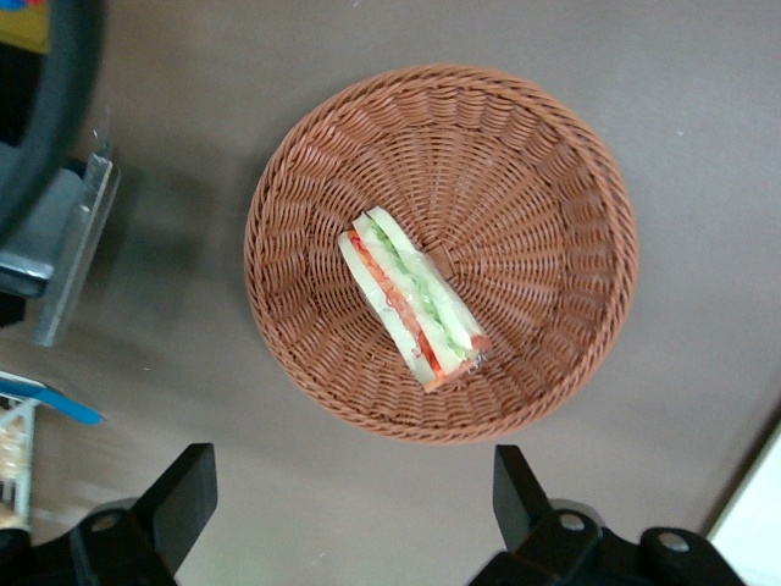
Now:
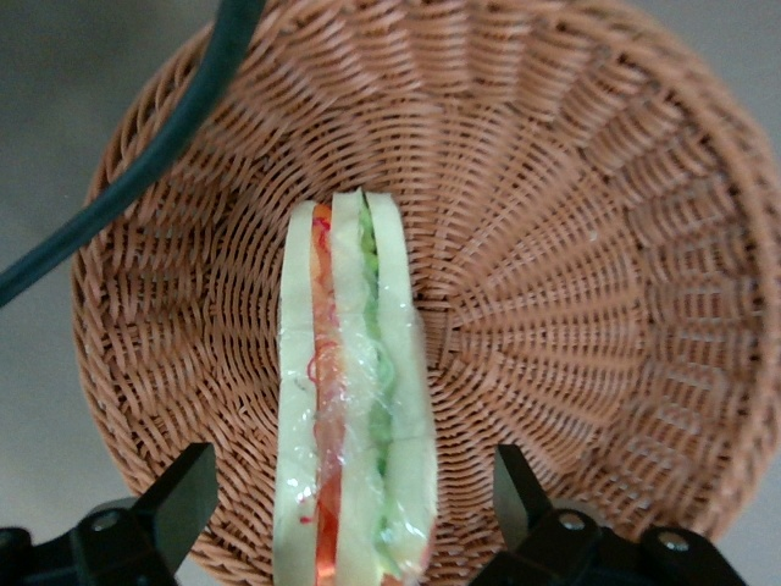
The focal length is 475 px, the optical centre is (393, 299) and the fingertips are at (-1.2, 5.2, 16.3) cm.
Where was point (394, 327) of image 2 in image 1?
[413, 264]
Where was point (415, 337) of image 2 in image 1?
[425, 263]
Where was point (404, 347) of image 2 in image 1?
[421, 269]
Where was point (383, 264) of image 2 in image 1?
[393, 240]
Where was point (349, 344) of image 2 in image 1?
[397, 282]
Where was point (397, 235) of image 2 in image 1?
[392, 224]
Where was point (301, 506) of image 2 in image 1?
[414, 352]
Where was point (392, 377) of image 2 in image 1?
[423, 284]
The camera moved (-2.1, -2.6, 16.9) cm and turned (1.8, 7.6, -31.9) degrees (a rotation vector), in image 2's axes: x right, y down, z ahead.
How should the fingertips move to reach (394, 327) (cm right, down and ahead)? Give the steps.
Same point in image 1: (413, 264)
Lens distortion: small
Corrected for the turn = (413, 264) rotated by (-1.8, -7.6, 31.9) degrees = (365, 277)
Disparity in y = 277 − 327 = -50 px
Pixels from centre = 277 − 299 = -22 px
Depth = (focal length × move down − pixels from centre × move ahead) ÷ disparity = (475 × (-2.6) − (-22) × 16.9) ÷ (-50) = (-1235 − (-371.8)) ÷ (-50) = -863.2 ÷ (-50) = 17.3 cm
Right of the camera = (x − centre x) × depth ÷ focal length = (394 − 393) × 17.3 ÷ 475 = 0.0 cm
Down from the camera = (y − centre y) × depth ÷ focal length = (327 − 299) × 17.3 ÷ 475 = 1.0 cm
From the fingertips = (right, down, depth) − fingertips = (0.0, 1.0, 17.3) − (-1.2, 5.2, 16.3) = (1.2, -4.2, 1.0) cm
Between the fingers? no
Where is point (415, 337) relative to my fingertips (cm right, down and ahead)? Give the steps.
Same point in image 1: (425, 263)
Lens distortion: small
Corrected for the turn = (425, 263) rotated by (-1.8, -7.6, 31.9) degrees = (375, 282)
Disparity in y = 282 − 337 = -55 px
Pixels from centre = 282 − 299 = -17 px
Depth = (focal length × move down − pixels from centre × move ahead) ÷ disparity = (475 × (-2.6) − (-17) × 16.9) ÷ (-55) = (-1235 − (-287.3)) ÷ (-55) = -947.7 ÷ (-55) = 17.2 cm
Right of the camera = (x − centre x) × depth ÷ focal length = (415 − 393) × 17.2 ÷ 475 = 0.8 cm
Down from the camera = (y − centre y) × depth ÷ focal length = (337 − 299) × 17.2 ÷ 475 = 1.4 cm
From the fingertips = (right, down, depth) − fingertips = (0.8, 1.4, 17.2) − (-1.2, 5.2, 16.3) = (2.0, -3.8, 0.9) cm
Between the fingers? no
